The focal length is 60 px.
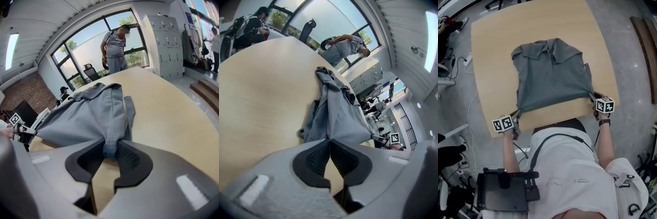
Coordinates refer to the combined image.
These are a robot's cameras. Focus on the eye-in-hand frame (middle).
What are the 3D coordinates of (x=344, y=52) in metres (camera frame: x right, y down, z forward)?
(0.334, -1.152, 1.016)

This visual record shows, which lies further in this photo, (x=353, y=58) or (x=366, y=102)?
(x=366, y=102)

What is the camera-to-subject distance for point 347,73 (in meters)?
2.232

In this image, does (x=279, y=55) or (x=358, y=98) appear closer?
(x=279, y=55)

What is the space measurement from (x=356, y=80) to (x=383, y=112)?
6.483 m

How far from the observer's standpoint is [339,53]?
104.8 centimetres

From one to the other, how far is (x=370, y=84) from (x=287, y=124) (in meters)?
2.894

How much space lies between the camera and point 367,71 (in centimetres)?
170.5

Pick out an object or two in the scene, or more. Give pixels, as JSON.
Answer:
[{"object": "fabric", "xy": [338, 115]}]

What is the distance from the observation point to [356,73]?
1907 mm

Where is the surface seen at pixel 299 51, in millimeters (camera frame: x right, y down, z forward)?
(-172, -337, 280)

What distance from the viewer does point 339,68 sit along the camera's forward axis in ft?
7.808

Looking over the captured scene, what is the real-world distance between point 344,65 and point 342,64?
0.114 meters

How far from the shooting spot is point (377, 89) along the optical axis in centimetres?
261.2

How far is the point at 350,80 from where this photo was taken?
2005 millimetres

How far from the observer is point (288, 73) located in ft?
0.562

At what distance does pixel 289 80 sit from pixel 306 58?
0.250m

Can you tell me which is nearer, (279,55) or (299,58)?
(279,55)
